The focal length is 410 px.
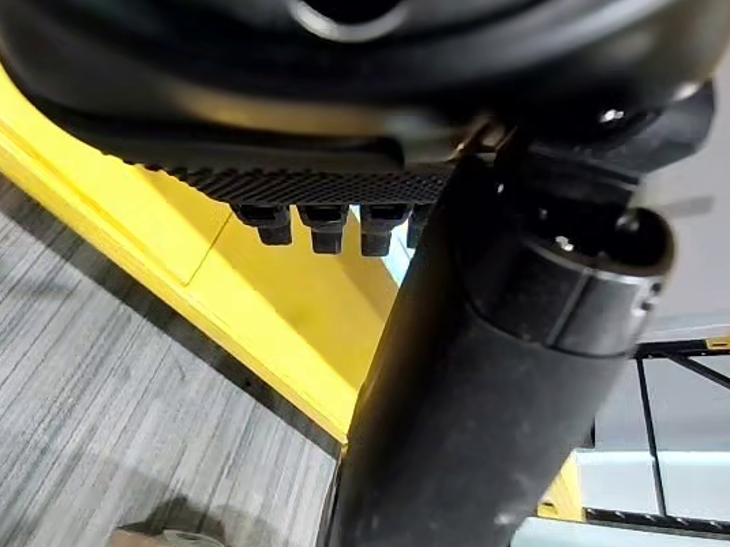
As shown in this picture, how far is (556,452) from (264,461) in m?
0.977

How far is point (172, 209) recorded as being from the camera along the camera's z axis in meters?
0.562

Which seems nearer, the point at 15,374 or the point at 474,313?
the point at 474,313

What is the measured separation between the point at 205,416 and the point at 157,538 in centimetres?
24.4

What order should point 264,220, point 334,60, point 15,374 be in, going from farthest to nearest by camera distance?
point 15,374 > point 264,220 > point 334,60

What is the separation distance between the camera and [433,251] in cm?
7.3

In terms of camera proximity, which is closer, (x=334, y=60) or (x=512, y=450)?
(x=334, y=60)

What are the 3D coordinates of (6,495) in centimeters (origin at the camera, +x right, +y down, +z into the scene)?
(-47.3, 29.3, 52.7)

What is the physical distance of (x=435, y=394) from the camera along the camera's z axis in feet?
0.247

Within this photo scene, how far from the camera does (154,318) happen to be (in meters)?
0.738

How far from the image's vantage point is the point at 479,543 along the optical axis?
0.290ft

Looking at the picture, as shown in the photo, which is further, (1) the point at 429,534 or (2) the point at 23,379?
(2) the point at 23,379

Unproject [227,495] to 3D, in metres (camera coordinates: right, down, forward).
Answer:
(-0.282, 0.455, 0.830)

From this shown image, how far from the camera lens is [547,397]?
0.231ft

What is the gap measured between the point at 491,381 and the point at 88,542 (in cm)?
78.6

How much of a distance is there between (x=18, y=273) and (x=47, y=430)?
0.738 ft

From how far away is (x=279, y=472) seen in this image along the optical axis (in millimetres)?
967

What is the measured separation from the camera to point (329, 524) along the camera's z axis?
104mm

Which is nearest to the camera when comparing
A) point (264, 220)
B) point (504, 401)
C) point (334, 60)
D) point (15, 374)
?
point (334, 60)

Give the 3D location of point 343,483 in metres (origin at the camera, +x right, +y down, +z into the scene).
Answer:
(-0.005, 0.051, 0.098)

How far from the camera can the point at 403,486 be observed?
0.084 metres

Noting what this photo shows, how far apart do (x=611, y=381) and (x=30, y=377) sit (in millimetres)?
722

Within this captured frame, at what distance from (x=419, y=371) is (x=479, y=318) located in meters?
0.016
